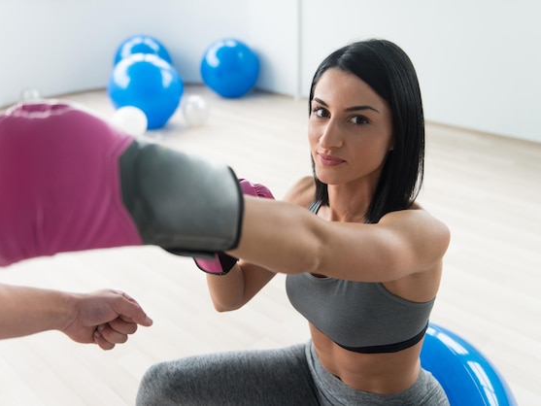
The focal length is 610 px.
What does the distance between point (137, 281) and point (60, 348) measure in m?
0.49

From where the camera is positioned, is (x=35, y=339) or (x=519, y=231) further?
(x=519, y=231)

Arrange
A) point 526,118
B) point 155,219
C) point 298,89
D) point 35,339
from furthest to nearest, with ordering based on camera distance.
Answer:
point 298,89, point 526,118, point 35,339, point 155,219

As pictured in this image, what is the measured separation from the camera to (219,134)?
439cm

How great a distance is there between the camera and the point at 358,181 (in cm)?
124

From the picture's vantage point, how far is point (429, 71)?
14.3ft

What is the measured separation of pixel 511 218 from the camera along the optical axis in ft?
9.98

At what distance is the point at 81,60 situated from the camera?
5483 millimetres

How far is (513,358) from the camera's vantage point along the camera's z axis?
2085 millimetres

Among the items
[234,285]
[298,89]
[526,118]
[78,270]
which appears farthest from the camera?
[298,89]

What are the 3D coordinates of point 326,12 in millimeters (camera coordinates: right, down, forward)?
(445, -1508, 4801)

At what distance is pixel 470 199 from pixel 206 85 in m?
3.09

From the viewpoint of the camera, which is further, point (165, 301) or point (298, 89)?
point (298, 89)

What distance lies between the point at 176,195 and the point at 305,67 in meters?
4.70

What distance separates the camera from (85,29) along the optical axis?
17.8 ft

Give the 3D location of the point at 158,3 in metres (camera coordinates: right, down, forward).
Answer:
(-1.03, -1.85, 5.62)

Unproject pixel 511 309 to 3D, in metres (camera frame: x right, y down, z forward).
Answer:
(0.92, 0.41, 2.33)

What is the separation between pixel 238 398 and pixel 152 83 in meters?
3.27

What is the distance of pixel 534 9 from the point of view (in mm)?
3765

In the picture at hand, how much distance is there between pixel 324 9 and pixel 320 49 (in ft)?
1.04

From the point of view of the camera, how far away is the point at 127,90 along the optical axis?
425 cm

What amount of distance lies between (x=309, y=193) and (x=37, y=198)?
0.96 m

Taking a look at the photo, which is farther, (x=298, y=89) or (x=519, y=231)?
(x=298, y=89)
